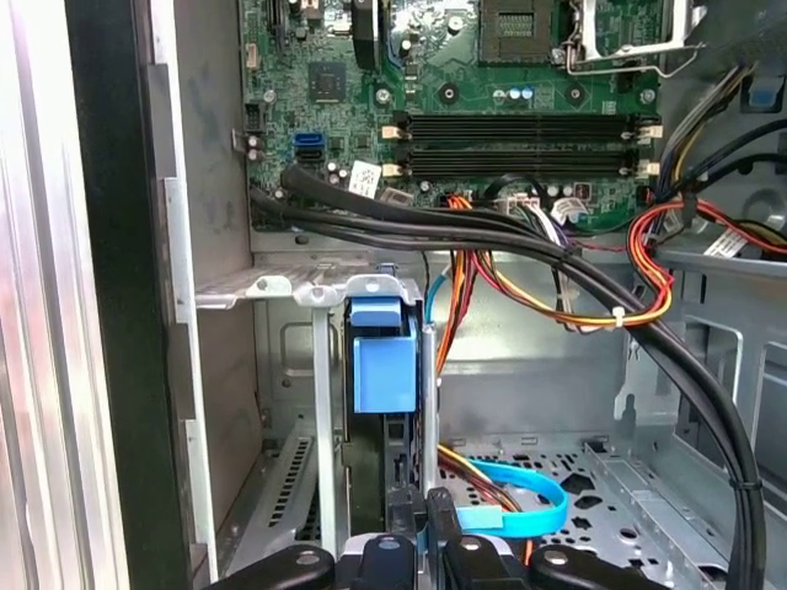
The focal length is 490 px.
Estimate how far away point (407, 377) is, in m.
0.167
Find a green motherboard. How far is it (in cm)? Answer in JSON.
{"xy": [462, 58], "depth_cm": 28.1}
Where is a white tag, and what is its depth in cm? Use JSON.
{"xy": [364, 177], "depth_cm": 22.3}
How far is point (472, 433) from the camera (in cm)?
33.8
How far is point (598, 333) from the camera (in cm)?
32.8
